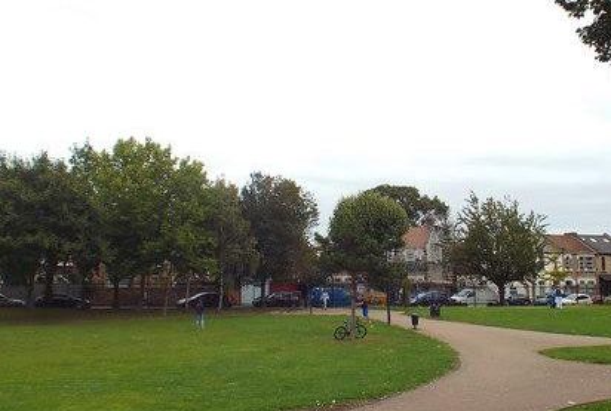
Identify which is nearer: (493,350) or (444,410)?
(444,410)

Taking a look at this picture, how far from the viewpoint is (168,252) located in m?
43.8

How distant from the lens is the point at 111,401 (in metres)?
13.7

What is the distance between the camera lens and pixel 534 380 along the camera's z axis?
16275 millimetres

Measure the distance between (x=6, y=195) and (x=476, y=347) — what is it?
28.3m

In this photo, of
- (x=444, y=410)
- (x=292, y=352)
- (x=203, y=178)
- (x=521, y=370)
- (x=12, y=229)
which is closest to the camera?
(x=444, y=410)

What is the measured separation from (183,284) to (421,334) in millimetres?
35676

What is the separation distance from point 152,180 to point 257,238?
1505 cm

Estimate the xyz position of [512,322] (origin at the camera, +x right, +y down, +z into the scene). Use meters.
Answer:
(10.37, 5.88, 36.05)

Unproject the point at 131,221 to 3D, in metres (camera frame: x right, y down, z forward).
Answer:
(-10.45, 1.00, 43.88)

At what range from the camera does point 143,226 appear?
43631 mm

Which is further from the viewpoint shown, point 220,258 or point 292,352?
point 220,258

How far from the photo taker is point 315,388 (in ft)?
49.0

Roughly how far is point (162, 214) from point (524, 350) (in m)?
27.0

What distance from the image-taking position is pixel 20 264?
39944 mm

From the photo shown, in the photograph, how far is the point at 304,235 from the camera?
2412 inches

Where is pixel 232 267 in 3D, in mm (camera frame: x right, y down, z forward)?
(-5269, 4489, 52226)

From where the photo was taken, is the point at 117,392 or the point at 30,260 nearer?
the point at 117,392

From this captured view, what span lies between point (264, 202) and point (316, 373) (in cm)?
4218

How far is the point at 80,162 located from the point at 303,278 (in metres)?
22.1

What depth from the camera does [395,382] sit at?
52.1 feet

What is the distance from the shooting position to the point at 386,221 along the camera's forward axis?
3489 cm

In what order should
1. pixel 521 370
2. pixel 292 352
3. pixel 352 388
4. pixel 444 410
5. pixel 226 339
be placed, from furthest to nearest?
pixel 226 339, pixel 292 352, pixel 521 370, pixel 352 388, pixel 444 410
